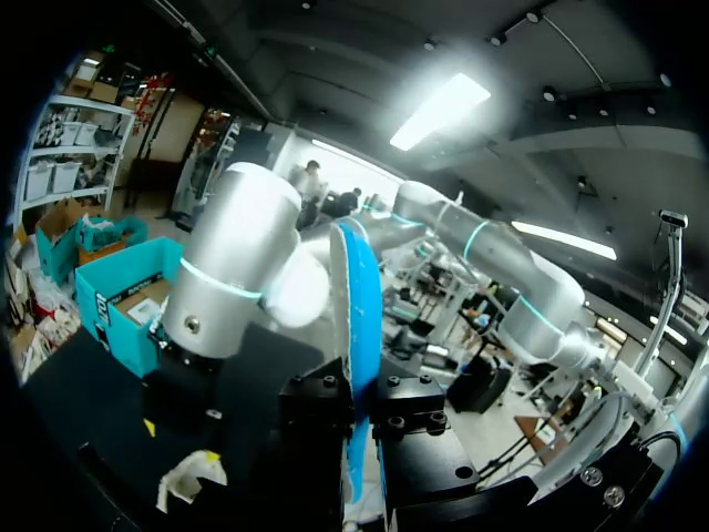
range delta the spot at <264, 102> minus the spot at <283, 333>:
2.42 m
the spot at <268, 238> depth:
0.20 m
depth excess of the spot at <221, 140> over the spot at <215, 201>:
2.66 m
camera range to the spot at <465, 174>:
3.82 m
